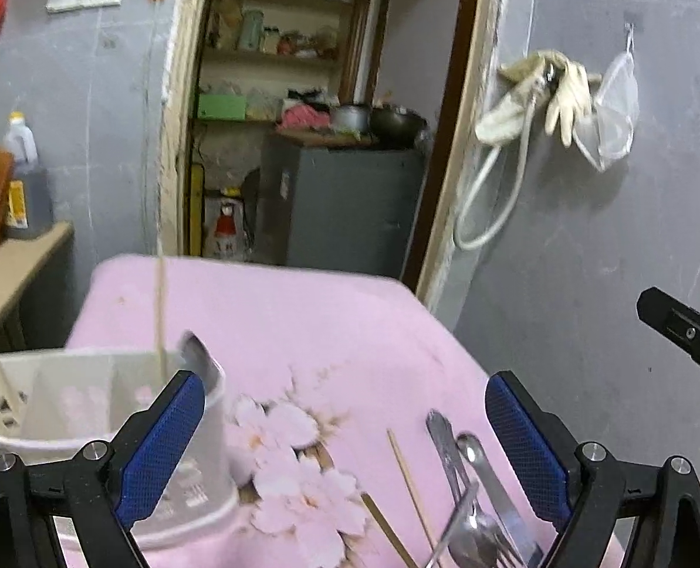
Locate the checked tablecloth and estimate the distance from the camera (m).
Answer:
I can't answer that: there isn't a checked tablecloth in the photo.
